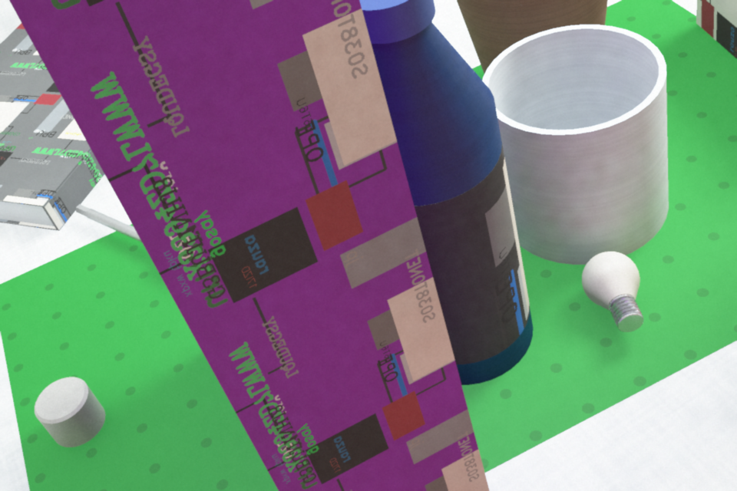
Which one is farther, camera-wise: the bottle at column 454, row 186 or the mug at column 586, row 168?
The mug
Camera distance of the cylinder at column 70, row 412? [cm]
43.9 centimetres
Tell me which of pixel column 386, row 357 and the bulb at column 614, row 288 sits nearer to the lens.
Pixel column 386, row 357
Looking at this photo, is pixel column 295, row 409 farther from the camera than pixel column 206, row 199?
Yes
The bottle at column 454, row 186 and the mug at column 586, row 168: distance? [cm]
9.5 centimetres
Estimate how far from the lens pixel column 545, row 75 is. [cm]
47.7 centimetres
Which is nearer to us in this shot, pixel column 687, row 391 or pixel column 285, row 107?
Pixel column 285, row 107
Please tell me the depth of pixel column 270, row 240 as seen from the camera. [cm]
21.5 centimetres
